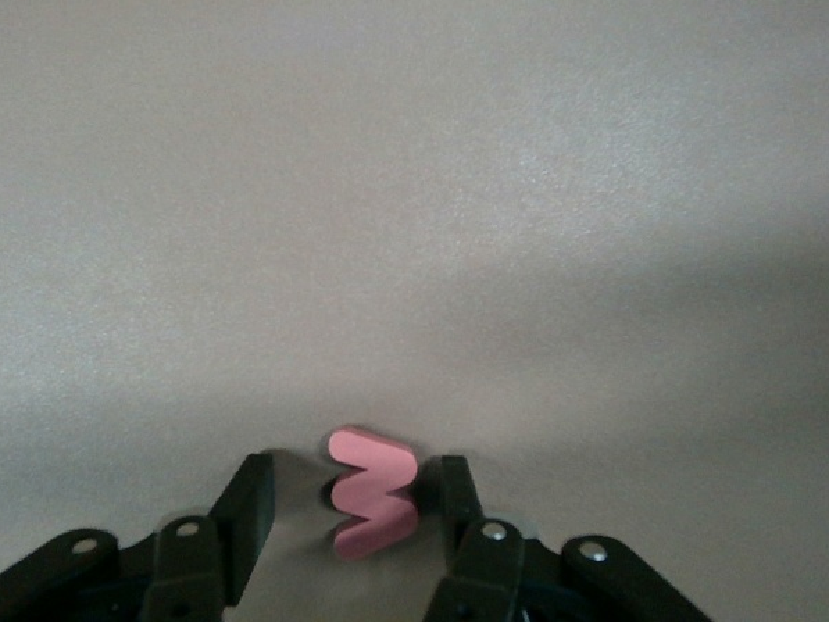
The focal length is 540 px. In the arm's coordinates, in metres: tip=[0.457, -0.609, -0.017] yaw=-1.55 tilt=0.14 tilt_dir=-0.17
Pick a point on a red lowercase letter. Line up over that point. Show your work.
Red lowercase letter: pixel (375, 510)
Where the gripper would land: (356, 498)
Error right in the image ≈ 0.006 m
Error up in the image ≈ 0.002 m
Image right, in the arm's axes = (cos(yaw), sin(yaw)) = (cos(-1.55), sin(-1.55)) = (0.021, -1.000)
Image up, in the arm's axes = (-sin(yaw), cos(yaw)) = (1.000, 0.021)
Move = error right × image right + error up × image up = 0.006 × (0.021, -1.000) + 0.002 × (1.000, 0.021) = (0.002, -0.006) m
Goal = tip + move = (0.457, -0.609) + (0.002, -0.006) = (0.459, -0.615) m
Distance to move = √(0.002² + (-0.006)²) = 0.006 m
Lined up to begin with (within 0.02 m)? 0.006 < 0.02, so yes
